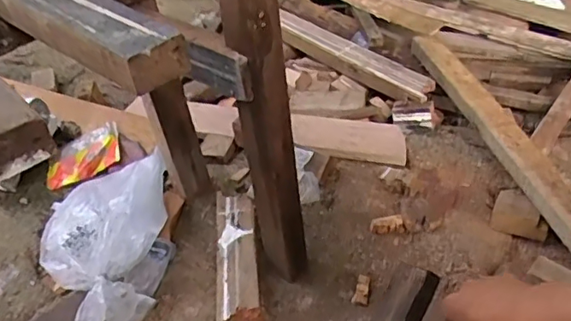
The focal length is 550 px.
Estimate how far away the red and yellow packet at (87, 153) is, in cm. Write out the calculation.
Endpoints: (47, 174), (119, 142)
True size ≈ 16.0 cm
Size in pixels = √((119 - 47)² + (174 - 142)²) = 79 px
Depth = focal length · true size / size in pixels = 550 · 16.0 / 79 = 111.4 cm
